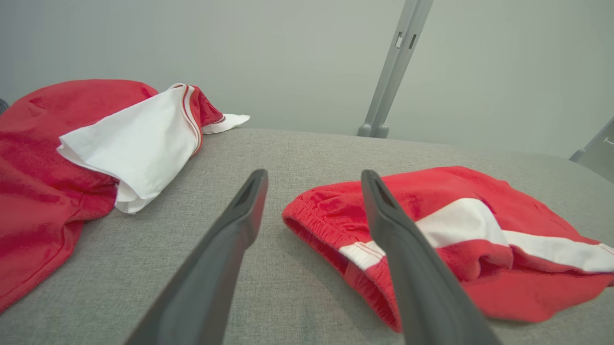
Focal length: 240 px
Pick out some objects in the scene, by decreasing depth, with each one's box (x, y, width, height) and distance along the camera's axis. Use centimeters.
- white cloth: [57, 84, 192, 130], 20.3 cm
- red cloth: [283, 167, 331, 165], 16.6 cm

